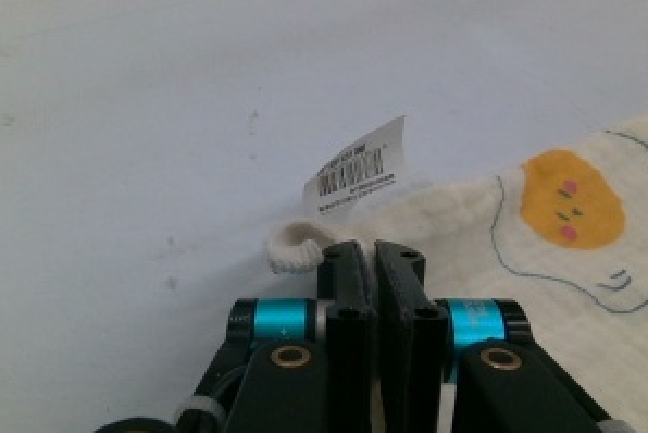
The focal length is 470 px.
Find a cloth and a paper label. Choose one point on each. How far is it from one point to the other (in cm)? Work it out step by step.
Cloth: at (618, 270), depth: about 13.4 cm
Paper label: at (355, 166), depth: about 11.5 cm
Offset across the image: about 8.1 cm
Depth offset = 13.4 - 11.5 = 1.9 cm
Distance = sqrt(offset across the image^2 + depth offset^2) = sqrt(8.1^2 + 1.9^2) = 8.3 cm
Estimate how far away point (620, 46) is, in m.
0.199
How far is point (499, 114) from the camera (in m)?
0.165
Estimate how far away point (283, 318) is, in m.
0.080
